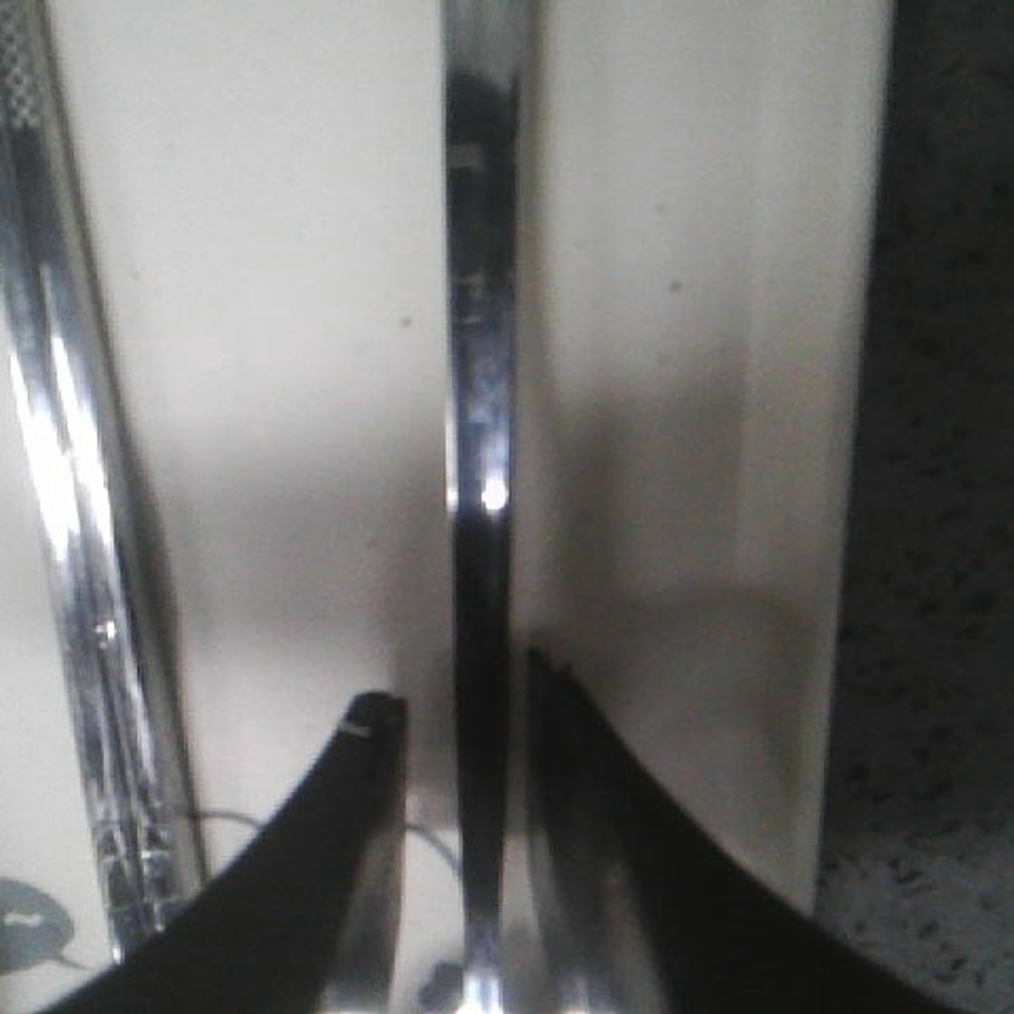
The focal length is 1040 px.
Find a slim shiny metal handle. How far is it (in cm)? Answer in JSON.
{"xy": [127, 734], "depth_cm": 13.5}
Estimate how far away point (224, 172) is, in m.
0.11
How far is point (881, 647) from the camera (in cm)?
11.9
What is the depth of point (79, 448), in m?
0.12
